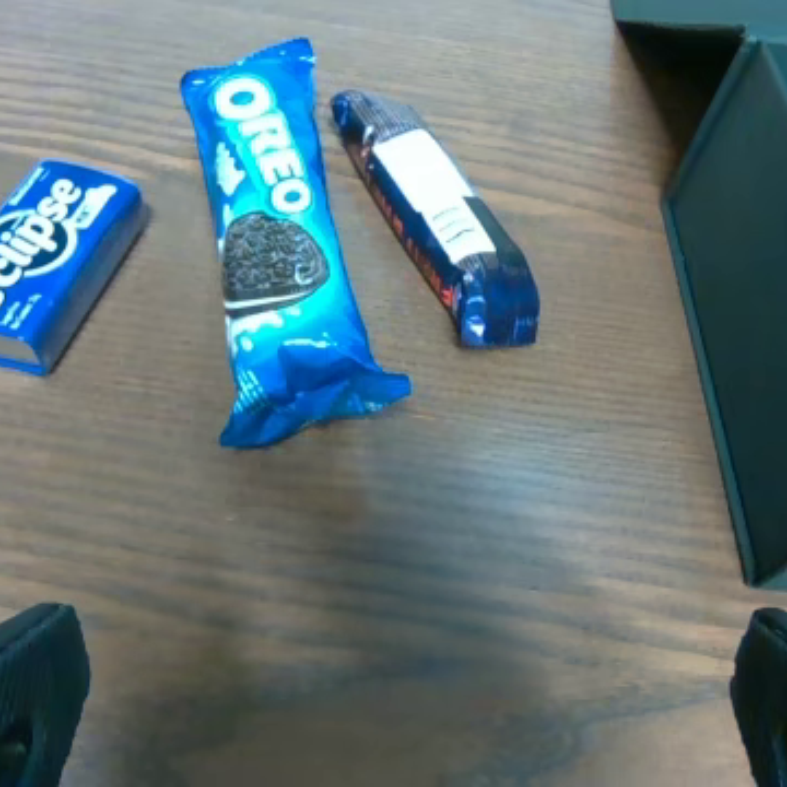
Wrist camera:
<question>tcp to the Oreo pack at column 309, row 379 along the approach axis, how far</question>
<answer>0.114 m in the pointing direction.</answer>
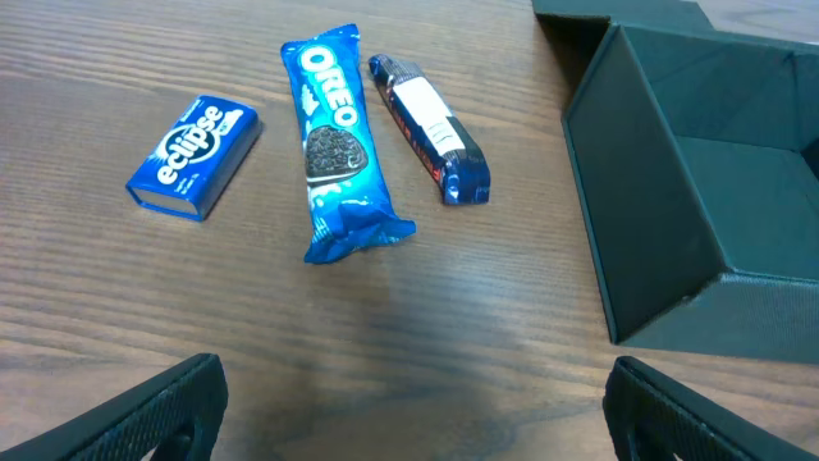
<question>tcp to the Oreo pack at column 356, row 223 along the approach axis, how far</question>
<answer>0.114 m in the pointing direction.</answer>
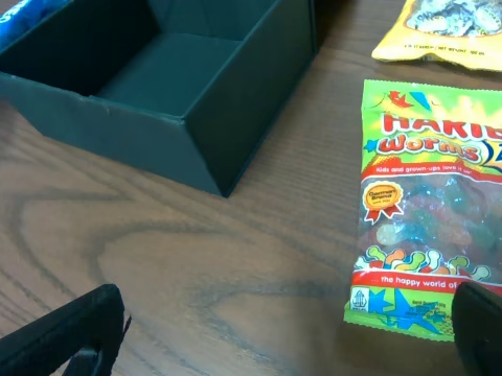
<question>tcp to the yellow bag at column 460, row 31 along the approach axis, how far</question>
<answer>0.230 m in the pointing direction.</answer>
